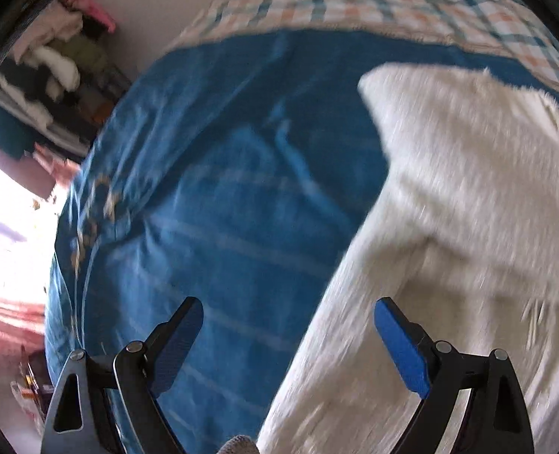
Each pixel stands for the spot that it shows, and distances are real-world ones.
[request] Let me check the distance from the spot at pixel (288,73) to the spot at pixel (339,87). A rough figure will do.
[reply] 0.08 metres
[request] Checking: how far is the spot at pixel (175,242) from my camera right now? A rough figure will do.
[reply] 0.24 metres
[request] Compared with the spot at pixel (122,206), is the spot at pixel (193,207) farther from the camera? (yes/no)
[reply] no
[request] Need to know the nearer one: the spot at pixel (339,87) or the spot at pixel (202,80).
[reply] the spot at pixel (339,87)
